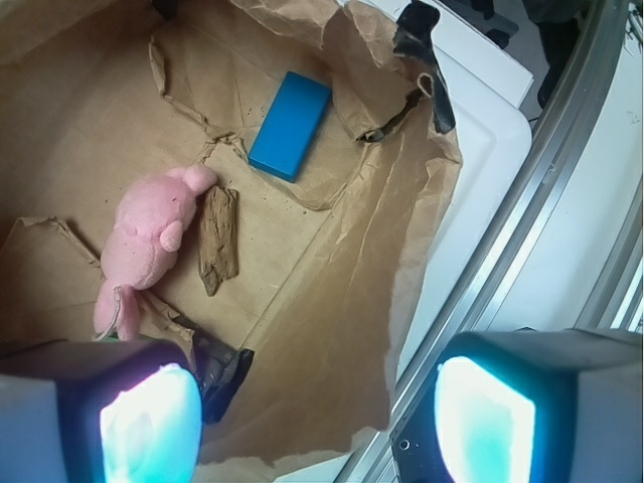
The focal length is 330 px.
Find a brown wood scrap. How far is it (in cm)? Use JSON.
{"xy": [218, 238], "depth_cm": 19.5}
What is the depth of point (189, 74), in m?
0.200
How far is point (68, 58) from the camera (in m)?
0.183
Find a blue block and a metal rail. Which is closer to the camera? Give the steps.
Blue block: at (290, 125), depth ≈ 19.7 cm
Metal rail: at (533, 201), depth ≈ 22.0 cm
Comparison: 19.7 < 22.0
Closer: blue block
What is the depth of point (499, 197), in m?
0.221
